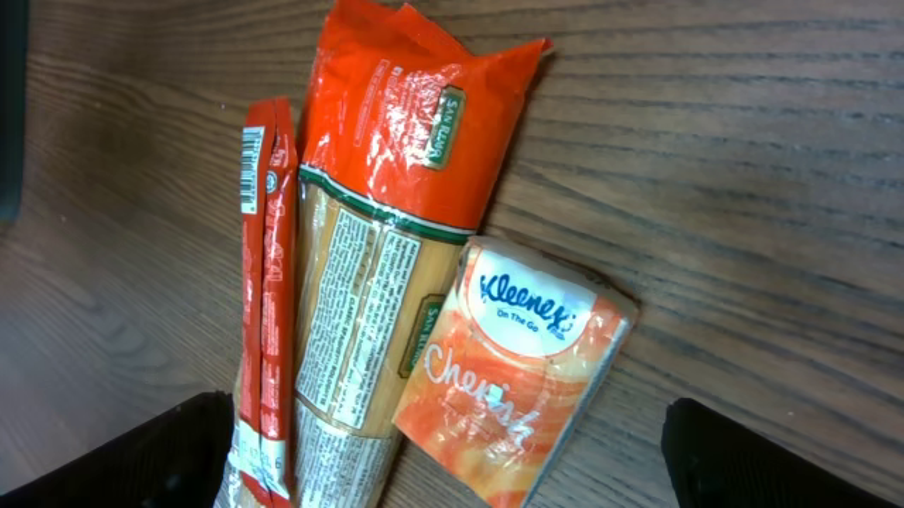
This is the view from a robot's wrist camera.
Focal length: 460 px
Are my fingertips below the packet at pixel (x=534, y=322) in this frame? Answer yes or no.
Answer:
Yes.
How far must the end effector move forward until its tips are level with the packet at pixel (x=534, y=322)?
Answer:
Approximately 0.036 m.
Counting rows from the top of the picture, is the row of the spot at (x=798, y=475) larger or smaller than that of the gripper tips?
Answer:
Larger.
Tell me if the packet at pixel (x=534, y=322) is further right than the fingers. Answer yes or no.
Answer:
yes
